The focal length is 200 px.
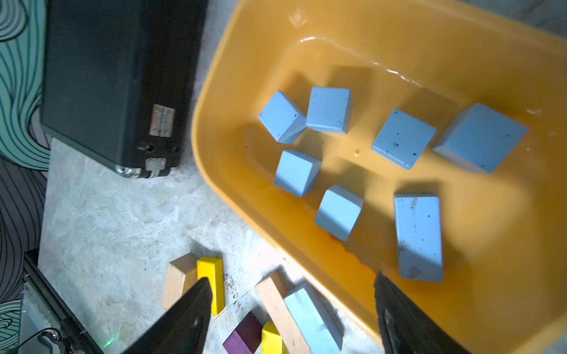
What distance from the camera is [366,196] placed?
0.576ft

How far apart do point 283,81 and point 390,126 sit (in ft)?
0.370

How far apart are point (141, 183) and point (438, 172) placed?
37.0 centimetres

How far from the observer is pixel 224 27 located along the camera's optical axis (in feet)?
0.749

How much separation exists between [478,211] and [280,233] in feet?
0.481

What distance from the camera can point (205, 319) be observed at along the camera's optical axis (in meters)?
0.094

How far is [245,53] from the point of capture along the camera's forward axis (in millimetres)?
171

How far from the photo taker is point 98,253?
35.7 cm

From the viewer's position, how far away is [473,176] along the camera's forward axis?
0.146m

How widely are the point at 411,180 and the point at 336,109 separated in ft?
0.267

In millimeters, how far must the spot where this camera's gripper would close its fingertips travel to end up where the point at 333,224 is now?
75

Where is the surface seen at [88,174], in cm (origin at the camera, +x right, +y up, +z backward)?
(-36.0, 0.0, -35.7)

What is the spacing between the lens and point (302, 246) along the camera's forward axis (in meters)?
0.150

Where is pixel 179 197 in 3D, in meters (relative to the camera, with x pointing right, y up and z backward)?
(-0.148, -0.029, -0.271)

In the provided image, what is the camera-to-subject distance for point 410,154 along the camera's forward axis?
0.443 feet

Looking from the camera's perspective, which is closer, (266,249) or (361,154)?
(361,154)

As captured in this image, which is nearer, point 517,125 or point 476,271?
point 517,125

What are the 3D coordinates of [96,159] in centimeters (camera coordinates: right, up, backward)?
(-22.1, 1.6, -22.9)

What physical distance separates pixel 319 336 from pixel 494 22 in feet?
0.788

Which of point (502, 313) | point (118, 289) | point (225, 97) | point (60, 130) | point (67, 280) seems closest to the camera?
point (502, 313)

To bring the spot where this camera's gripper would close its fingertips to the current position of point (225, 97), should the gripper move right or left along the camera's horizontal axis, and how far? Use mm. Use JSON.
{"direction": "left", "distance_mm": 57}

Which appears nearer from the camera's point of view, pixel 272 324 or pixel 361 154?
pixel 361 154

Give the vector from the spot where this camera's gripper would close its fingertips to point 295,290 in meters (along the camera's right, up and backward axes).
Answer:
(0.007, -0.057, -0.104)

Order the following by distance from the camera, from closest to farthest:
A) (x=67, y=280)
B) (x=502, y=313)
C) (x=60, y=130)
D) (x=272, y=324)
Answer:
(x=502, y=313)
(x=272, y=324)
(x=60, y=130)
(x=67, y=280)

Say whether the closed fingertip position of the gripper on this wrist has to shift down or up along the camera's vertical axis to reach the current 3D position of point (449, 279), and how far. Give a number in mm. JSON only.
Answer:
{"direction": "down", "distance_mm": 22}

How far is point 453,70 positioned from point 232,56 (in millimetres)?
161

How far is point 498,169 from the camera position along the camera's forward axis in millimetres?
140
